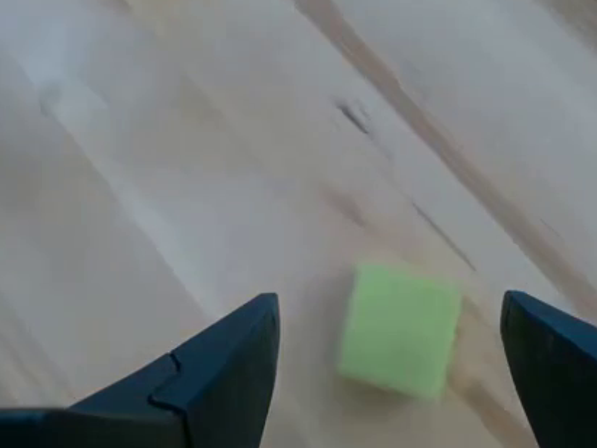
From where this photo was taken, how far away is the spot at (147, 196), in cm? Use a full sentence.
The distance between the lens and the spot at (147, 196) is 16.2 centimetres.
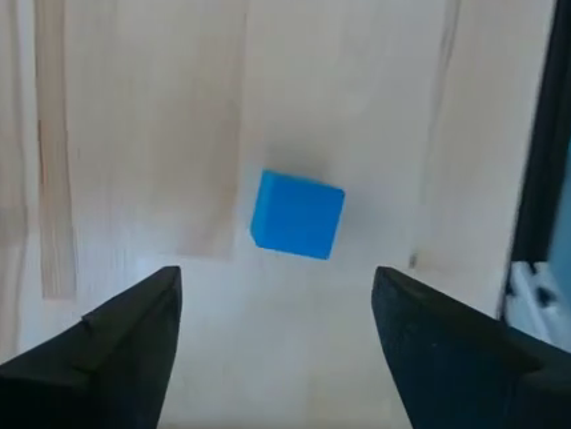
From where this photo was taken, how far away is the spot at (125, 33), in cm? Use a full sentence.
The distance between the lens and the spot at (125, 33) is 17.7 centimetres.
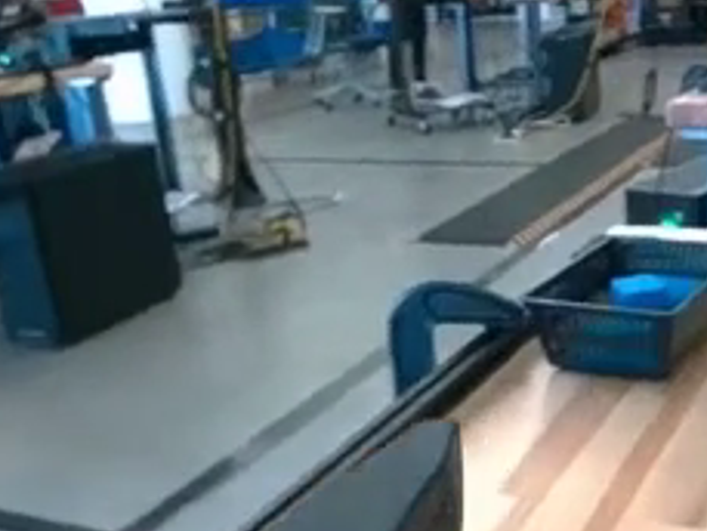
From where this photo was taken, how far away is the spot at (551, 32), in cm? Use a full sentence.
The distance between the lens and the spot at (551, 32) is 519.9 centimetres.
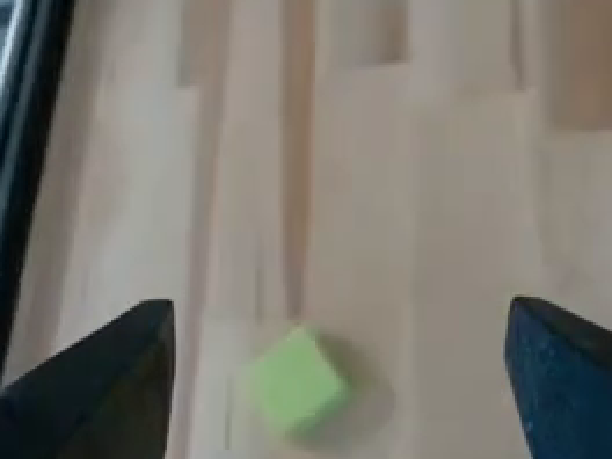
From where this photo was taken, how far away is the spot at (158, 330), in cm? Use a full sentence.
The distance between the lens and the spot at (158, 330) is 9.3 centimetres.
